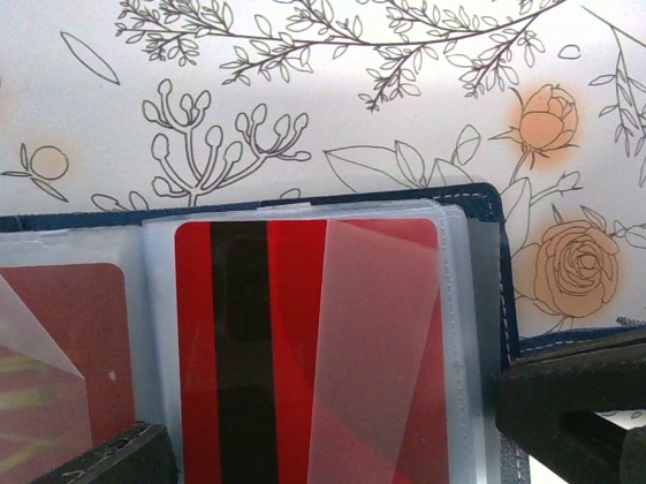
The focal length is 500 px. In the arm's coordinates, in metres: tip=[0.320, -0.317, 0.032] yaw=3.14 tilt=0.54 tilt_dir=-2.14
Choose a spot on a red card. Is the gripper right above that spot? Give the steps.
Red card: at (280, 377)
Spot straight below the gripper: (386, 436)
Offset right in the image ~ -0.021 m
Offset up in the image ~ 0.014 m
Image right, in the arm's axes = (cos(yaw), sin(yaw)) = (cos(3.14), sin(3.14)) = (-1.000, 0.002)
Image up, in the arm's axes = (-sin(yaw), cos(yaw)) = (-0.002, -1.000)
Move = offset right * image right + offset up * image up = -0.021 * (-1.000, 0.002) + 0.014 * (-0.002, -1.000) = (0.021, -0.014) m
New position = tip + move = (0.320, -0.317) + (0.021, -0.014) = (0.341, -0.331) m
Distance to move = sqrt(0.021**2 + (-0.014)**2) = 0.025 m
Lined up (within 0.02 m)? 0.025 >= 0.02, so no
